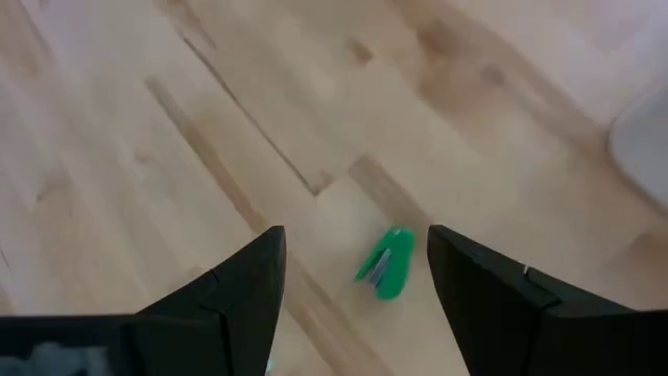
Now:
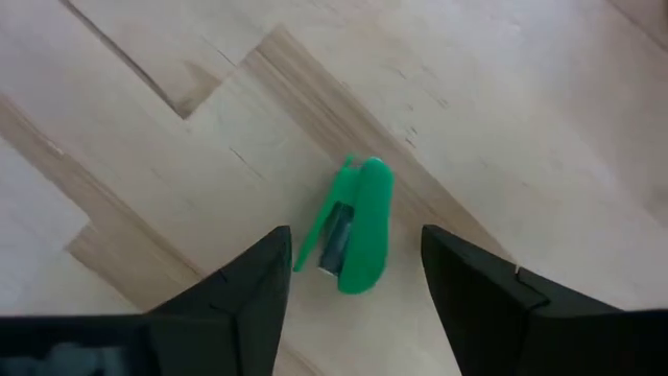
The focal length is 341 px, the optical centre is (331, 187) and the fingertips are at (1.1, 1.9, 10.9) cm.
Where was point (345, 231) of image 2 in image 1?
[387, 261]
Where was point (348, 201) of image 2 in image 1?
[391, 245]
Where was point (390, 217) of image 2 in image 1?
[411, 259]
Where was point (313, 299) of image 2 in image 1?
[364, 302]
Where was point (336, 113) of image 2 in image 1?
[395, 200]
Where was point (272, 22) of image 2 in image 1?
[364, 150]
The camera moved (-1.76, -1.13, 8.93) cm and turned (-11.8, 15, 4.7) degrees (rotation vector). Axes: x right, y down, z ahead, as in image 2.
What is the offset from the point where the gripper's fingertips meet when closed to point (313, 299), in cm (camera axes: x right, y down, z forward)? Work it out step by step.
Same point in image 1: (364, 302)
Lens distortion: small
With the camera's turn undone = (364, 302) rotated by (11.8, -15, -4.7) degrees = (281, 229)
Disparity in y = 229 - 299 = -70 px
Pixels from centre = 229 - 187 = 42 px
Depth = (focal length × move down - pixels from centre × move ahead) / disparity = (341 × (-1.13) - 42 × 8.93) / (-70) = (-385.33 - 375.06) / (-70) = -760.39 / (-70) = 10.9 cm
Right of the camera = (x - centre x) × depth / focal length = (313 - 331) × 10.9 / 341 = -0.6 cm
Down from the camera = (y - centre y) × depth / focal length = (299 - 187) × 10.9 / 341 = 3.6 cm
From the fingertips = (right, down, depth) - fingertips = (-0.6, 3.6, 10.9) - (1.1, 1.9, 10.9) = (-1.7, 1.7, 0.0) cm
Between the fingers? maybe
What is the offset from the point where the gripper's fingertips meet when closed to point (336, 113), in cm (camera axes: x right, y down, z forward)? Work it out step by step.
Same point in image 1: (395, 200)
Lens distortion: small
With the camera's turn undone = (395, 200) rotated by (11.8, -15, -4.7) degrees = (303, 128)
Disparity in x = 303 - 336 = -33 px
Pixels from centre = 303 - 331 = -28 px
Depth = (focal length × move right - pixels from centre × move ahead) / disparity = (341 × (-1.76) - (-28) × 8.93) / (-33) = (-600.16 - (-250.04)) / (-33) = -350.12 / (-33) = 10.6 cm
Right of the camera = (x - centre x) × depth / focal length = (336 - 331) × 10.6 / 341 = 0.2 cm
Down from the camera = (y - centre y) × depth / focal length = (113 - 187) × 10.6 / 341 = -2.3 cm
From the fingertips = (right, down, depth) - fingertips = (0.2, -2.3, 10.6) - (1.1, 1.9, 10.9) = (-0.9, -4.2, -0.3) cm
Between the fingers? no
